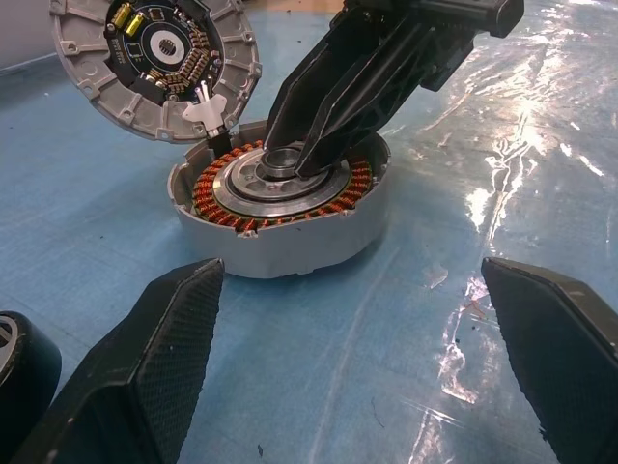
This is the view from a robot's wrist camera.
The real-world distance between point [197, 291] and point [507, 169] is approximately 7.5 inches.
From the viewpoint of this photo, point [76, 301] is 6.3 inches away.
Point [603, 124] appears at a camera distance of 9.4 inches.
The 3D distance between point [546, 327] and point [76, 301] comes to 6.6 inches.
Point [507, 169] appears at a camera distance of 8.2 inches.
